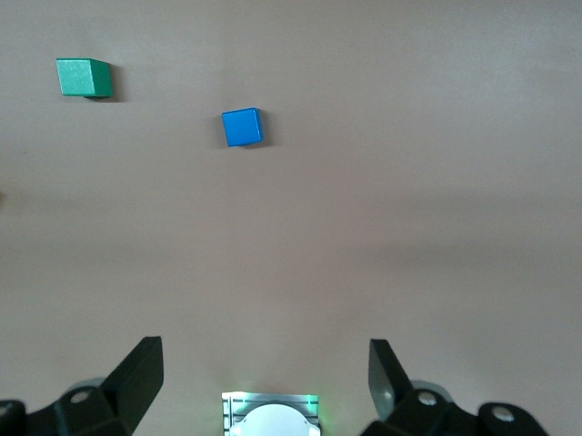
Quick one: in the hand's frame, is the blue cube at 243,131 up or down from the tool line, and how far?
14.8 cm up.
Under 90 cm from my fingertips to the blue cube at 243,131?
Yep.
